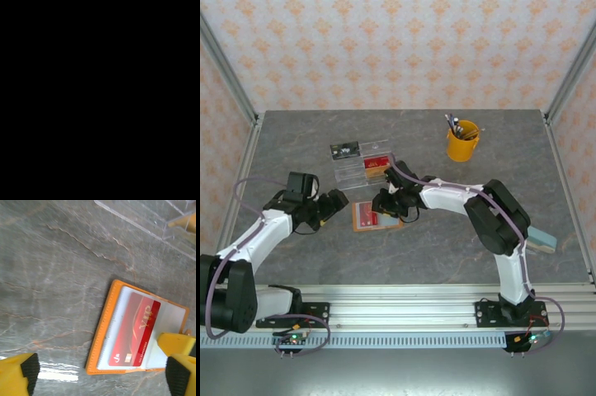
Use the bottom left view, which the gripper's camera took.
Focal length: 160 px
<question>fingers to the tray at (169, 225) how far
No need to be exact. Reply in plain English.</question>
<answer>0.19 metres.</answer>
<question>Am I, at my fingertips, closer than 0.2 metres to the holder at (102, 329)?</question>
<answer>Yes</answer>
